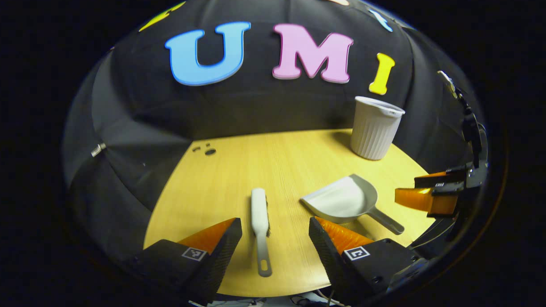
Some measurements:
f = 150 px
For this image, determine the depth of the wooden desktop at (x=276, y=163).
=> 432 millimetres
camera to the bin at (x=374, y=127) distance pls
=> 371 millimetres
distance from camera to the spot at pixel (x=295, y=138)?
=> 583 millimetres
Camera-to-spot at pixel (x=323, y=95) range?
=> 507 millimetres
